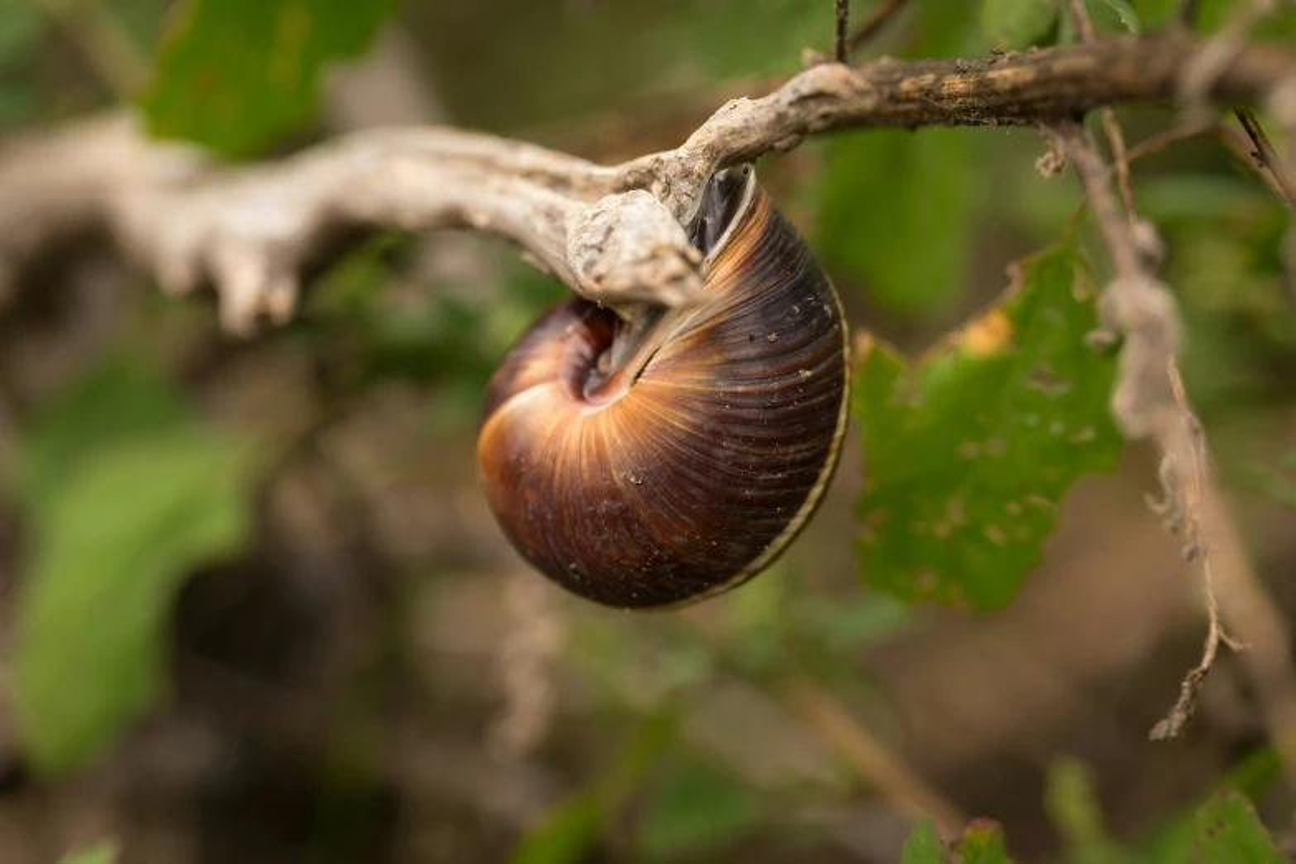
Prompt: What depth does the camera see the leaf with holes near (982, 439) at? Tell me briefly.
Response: Roughly 97 mm from the viewpoint.

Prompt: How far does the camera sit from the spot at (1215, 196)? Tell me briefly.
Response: Close to 135 mm.

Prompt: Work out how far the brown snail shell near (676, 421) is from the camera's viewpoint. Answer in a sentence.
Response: It's 80 mm away.

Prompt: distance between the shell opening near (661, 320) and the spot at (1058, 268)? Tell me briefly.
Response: roughly 27 mm

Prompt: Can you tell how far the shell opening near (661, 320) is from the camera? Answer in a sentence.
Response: I'd say 83 mm.

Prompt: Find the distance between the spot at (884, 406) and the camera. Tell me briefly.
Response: Depth: 98 mm.

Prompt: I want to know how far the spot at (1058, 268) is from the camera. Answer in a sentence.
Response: That's 95 mm.

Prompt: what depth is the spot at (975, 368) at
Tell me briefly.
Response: Looks like 97 mm.

